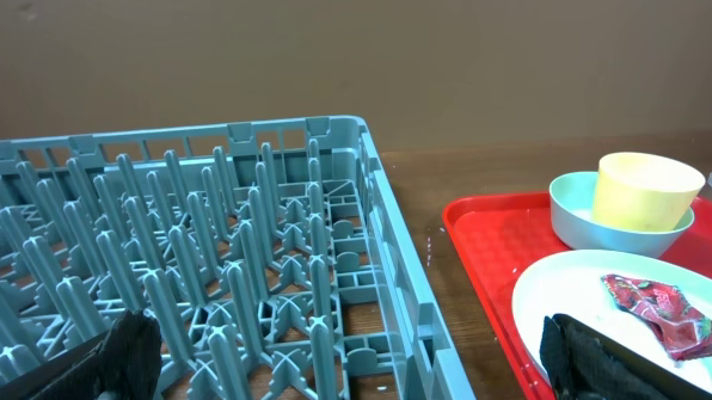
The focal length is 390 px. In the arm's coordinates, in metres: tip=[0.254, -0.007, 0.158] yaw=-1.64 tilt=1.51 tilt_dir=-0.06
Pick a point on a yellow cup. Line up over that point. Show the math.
Yellow cup: at (650, 185)
Going straight down, the gripper lands: below the picture
Gap right in the picture ≈ 0.249 m
Gap up in the picture ≈ 0.225 m
Picture right, in the arm's axes = (cos(yaw), sin(yaw)) = (cos(-1.64), sin(-1.64)) = (-0.069, -0.998)
Picture up, in the arm's axes = (-sin(yaw), cos(yaw)) = (0.998, -0.069)
Move = gap right × picture right + gap up × picture up = 0.249 × (-0.069, -0.998) + 0.225 × (0.998, -0.069) = (0.207, -0.264) m
New position = tip + move = (0.254, -0.007) + (0.207, -0.264) = (0.461, -0.271) m
Distance to move = √(0.207² + (-0.264)²) = 0.335 m
Lined up already (within 0.02 m)? 0.335 ≥ 0.02, so no
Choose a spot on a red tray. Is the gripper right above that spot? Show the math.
Red tray: at (498, 223)
Going straight down, the gripper lands: below the picture
Gap right in the picture ≈ 0.156 m
Gap up in the picture ≈ 0.296 m
Picture right, in the arm's axes = (cos(yaw), sin(yaw)) = (cos(-1.64), sin(-1.64)) = (-0.069, -0.998)
Picture up, in the arm's axes = (-sin(yaw), cos(yaw)) = (0.998, -0.069)
Move = gap right × picture right + gap up × picture up = 0.156 × (-0.069, -0.998) + 0.296 × (0.998, -0.069) = (0.285, -0.176) m
New position = tip + move = (0.254, -0.007) + (0.285, -0.176) = (0.539, -0.183) m
Distance to move = √(0.285² + (-0.176)²) = 0.335 m
Lined up (within 0.02 m)? 0.335 ≥ 0.02, so no
